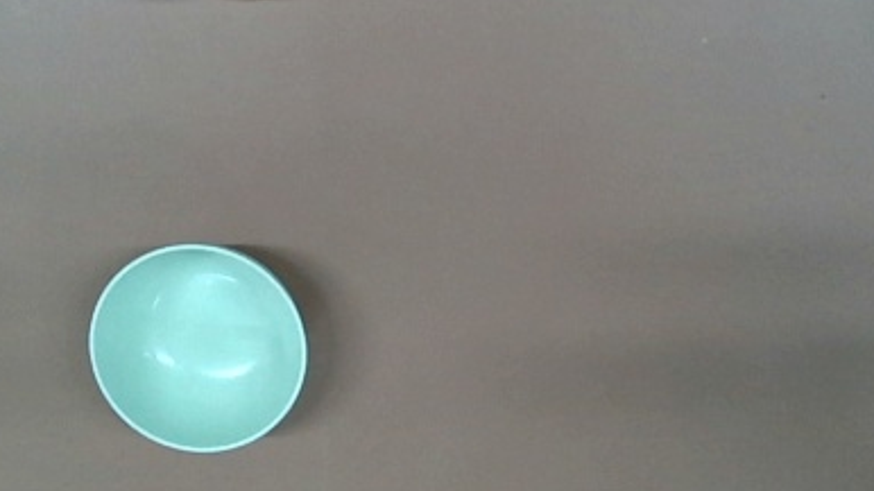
Which way, right or left, should the green bowl located at <198, 340> be shifted to be centred horizontally in the image?
1: right
2: left
-> 1
Does the green bowl located at <198, 340> measure over 11 inches across?
1: No
2: Yes
-> 1
